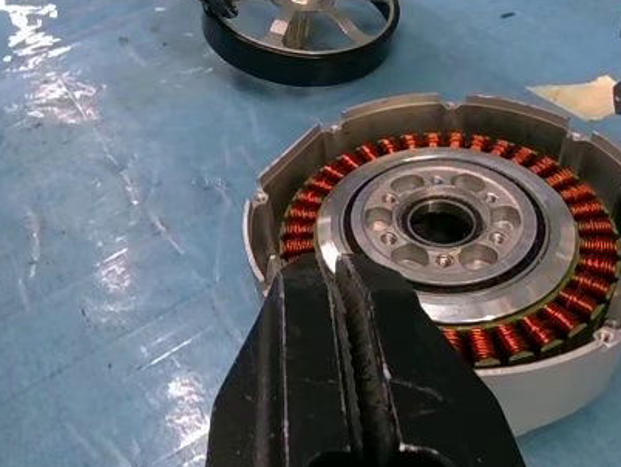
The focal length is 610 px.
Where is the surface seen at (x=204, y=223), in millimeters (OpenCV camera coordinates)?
(-37, -3, 207)

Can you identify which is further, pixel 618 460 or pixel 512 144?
pixel 512 144

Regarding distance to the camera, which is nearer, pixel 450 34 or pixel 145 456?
pixel 145 456

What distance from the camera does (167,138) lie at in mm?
244

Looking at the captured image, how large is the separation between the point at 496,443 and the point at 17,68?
31.3 cm

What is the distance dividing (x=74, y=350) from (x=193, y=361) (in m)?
0.038

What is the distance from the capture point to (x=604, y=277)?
0.451ft

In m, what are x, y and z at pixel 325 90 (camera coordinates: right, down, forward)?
(0.006, -0.058, 0.248)

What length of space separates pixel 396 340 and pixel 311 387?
0.041 feet

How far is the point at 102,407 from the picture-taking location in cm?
16.3

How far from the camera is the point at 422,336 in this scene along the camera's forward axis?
0.243ft

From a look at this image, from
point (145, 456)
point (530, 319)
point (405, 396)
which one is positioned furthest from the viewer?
point (145, 456)

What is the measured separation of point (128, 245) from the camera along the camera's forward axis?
8.05 inches

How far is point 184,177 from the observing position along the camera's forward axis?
8.89 inches

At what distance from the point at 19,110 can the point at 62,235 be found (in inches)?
3.89

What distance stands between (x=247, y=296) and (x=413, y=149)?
0.212 ft

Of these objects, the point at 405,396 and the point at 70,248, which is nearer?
the point at 405,396

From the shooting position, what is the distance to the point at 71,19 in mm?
336

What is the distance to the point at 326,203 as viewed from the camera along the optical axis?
16.0 centimetres

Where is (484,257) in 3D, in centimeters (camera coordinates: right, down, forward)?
(4.0, 0.6, 14.4)

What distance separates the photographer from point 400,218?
0.505 feet

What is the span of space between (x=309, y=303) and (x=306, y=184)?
0.093 meters

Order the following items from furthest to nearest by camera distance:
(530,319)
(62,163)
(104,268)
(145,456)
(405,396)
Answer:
(62,163), (104,268), (145,456), (530,319), (405,396)
